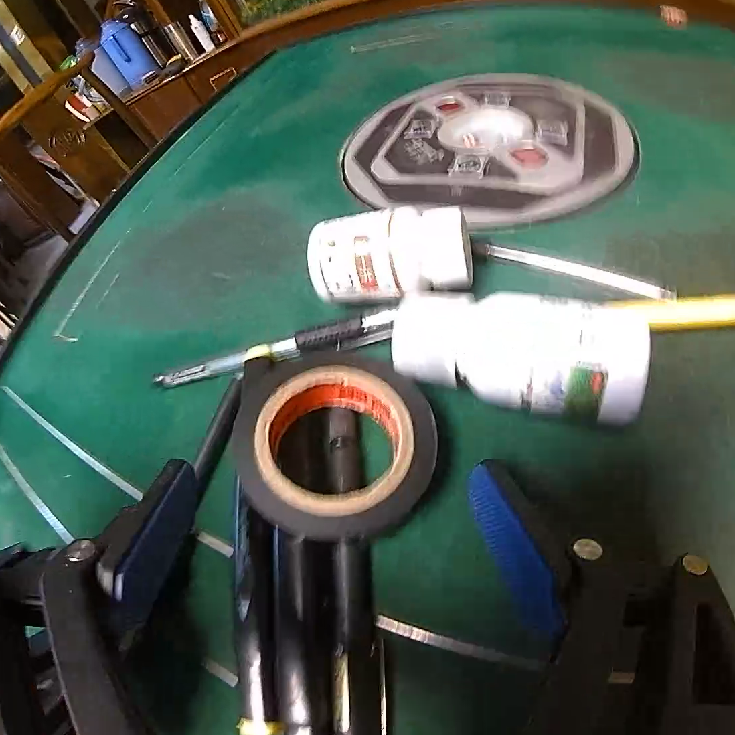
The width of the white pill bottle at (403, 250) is 3.6cm.
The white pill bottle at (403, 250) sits 14.9cm from the camera.
